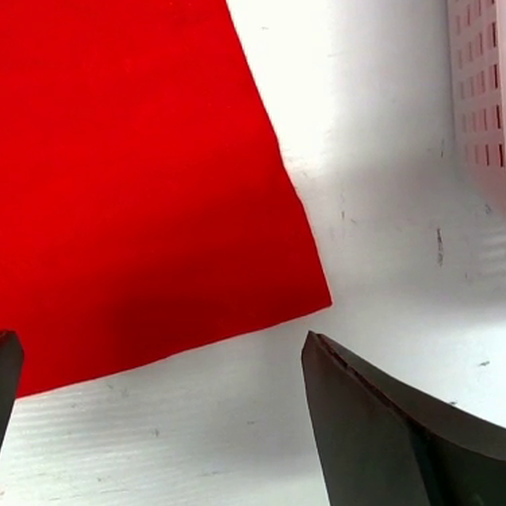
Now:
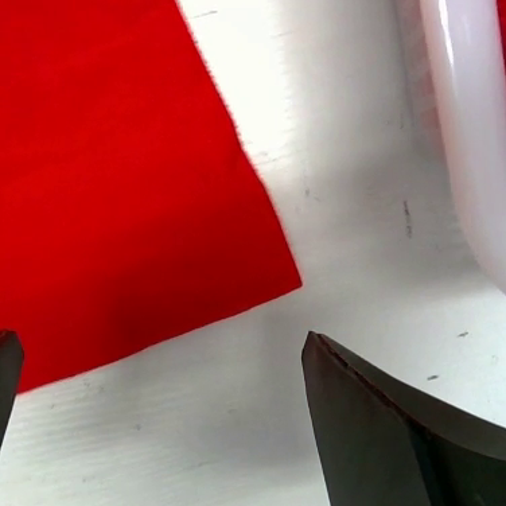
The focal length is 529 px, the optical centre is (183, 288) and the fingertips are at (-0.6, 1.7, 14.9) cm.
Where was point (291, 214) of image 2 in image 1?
[326, 234]
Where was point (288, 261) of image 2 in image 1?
[320, 280]
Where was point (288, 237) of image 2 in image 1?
[321, 256]
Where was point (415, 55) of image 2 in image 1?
[467, 86]
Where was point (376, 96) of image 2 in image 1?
[421, 123]
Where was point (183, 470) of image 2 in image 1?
[197, 476]
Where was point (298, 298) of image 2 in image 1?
[326, 317]
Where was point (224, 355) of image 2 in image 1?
[238, 362]
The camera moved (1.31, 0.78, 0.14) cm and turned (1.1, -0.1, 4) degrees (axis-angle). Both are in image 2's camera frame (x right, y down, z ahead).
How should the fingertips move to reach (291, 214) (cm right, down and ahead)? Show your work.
Match in image 1: (326, 234)
Lens distortion: small
Corrected for the turn = (326, 234) rotated by (-1.1, 0.1, -4) degrees = (323, 234)
Shift in x = 323 - 291 = 32 px
Pixels from centre = 323 - 183 = 140 px
Depth = (focal length × move right - pixels from centre × move ahead) / shift = (529 × 1.31 - 140 × 0.14) / 32 = (692.99 - 19.6) / 32 = 673.39 / 32 = 21.0 cm
Right of the camera = (x - centre x) × depth / focal length = (291 - 183) × 21.0 / 529 = 4.3 cm
Down from the camera = (y - centre y) × depth / focal length = (214 - 288) × 21.0 / 529 = -2.9 cm
Offset = (right, down, depth) - fingertips = (4.3, -2.9, 21.0) - (-0.6, 1.7, 14.9) = (4.9, -4.6, 6.1) cm
If I closed now, would that point be between the fingertips? no
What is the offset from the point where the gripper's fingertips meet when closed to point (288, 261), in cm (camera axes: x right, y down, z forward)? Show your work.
Match in image 1: (320, 280)
Lens distortion: small
Corrected for the turn = (320, 280) rotated by (-1.1, 0.1, -4) degrees = (320, 281)
Shift in x = 320 - 288 = 32 px
Pixels from centre = 320 - 183 = 137 px
Depth = (focal length × move right - pixels from centre × move ahead) / shift = (529 × 1.31 - 137 × 0.14) / 32 = (692.99 - 19.18) / 32 = 673.81 / 32 = 21.1 cm
Right of the camera = (x - centre x) × depth / focal length = (288 - 183) × 21.1 / 529 = 4.2 cm
Down from the camera = (y - centre y) × depth / focal length = (261 - 288) × 21.1 / 529 = -1.1 cm
Offset = (right, down, depth) - fingertips = (4.2, -1.1, 21.1) - (-0.6, 1.7, 14.9) = (4.8, -2.8, 6.2) cm
If I closed now, would that point be between the fingertips? no
